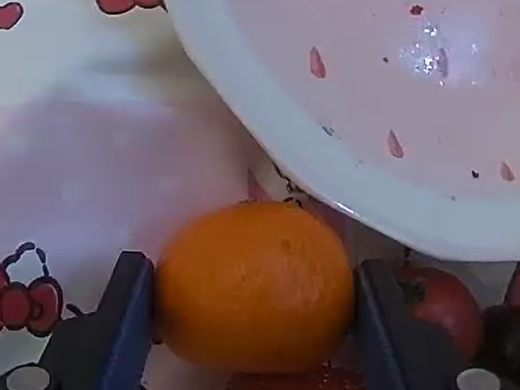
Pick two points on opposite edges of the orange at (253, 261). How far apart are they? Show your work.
Actual size ≈ 3.4 cm
Opposite edges: (253, 201), (253, 371)
Apparent size = 371 - 201 = 170 px
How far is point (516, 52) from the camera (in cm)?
17.2
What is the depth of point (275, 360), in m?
0.10
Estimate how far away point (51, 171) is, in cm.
12.0
